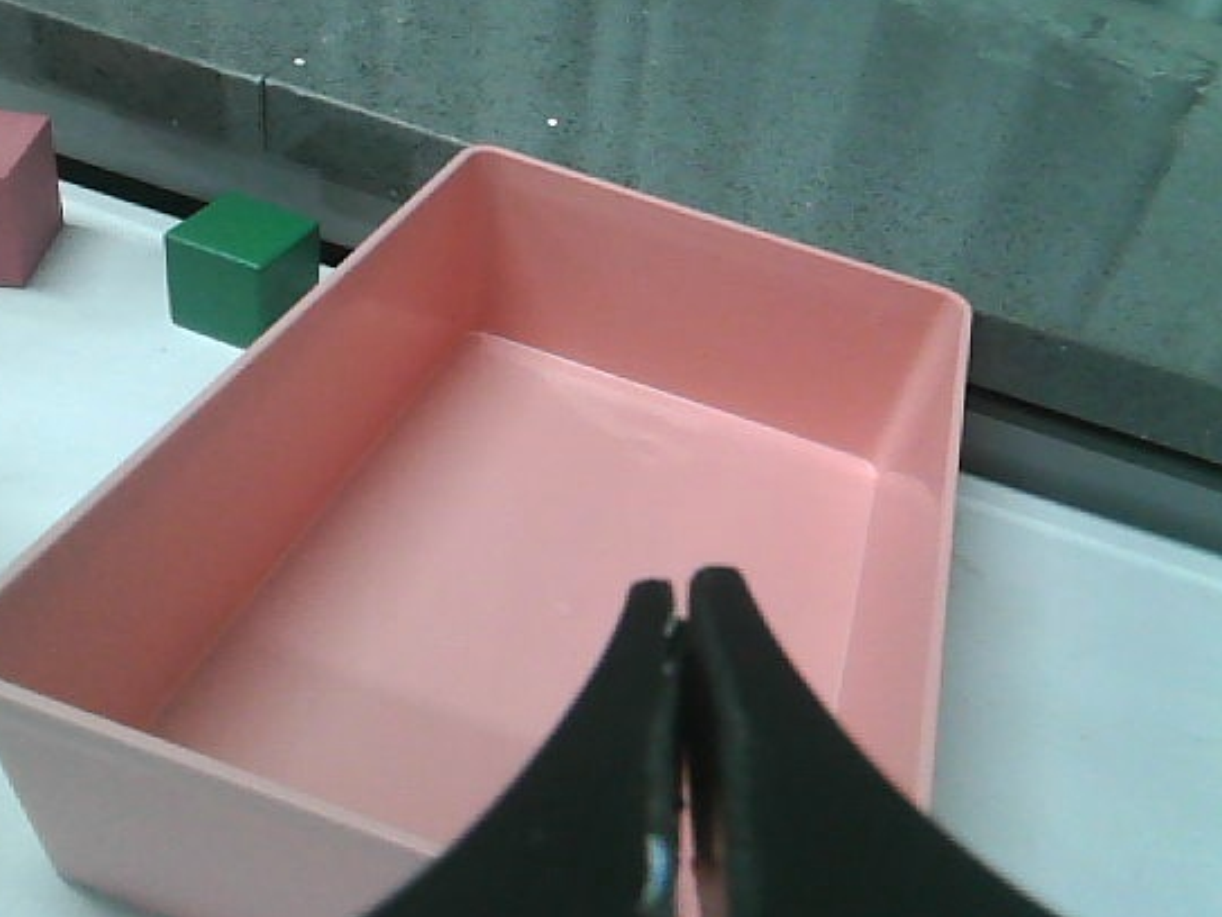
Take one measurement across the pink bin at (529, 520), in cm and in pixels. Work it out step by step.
Real size ~ 26.9 cm
Edges: (46, 534), (951, 534)
Size in the image = 951 - 46 = 905 px
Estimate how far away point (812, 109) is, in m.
0.653
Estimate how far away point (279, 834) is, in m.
0.260
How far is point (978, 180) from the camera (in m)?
0.620
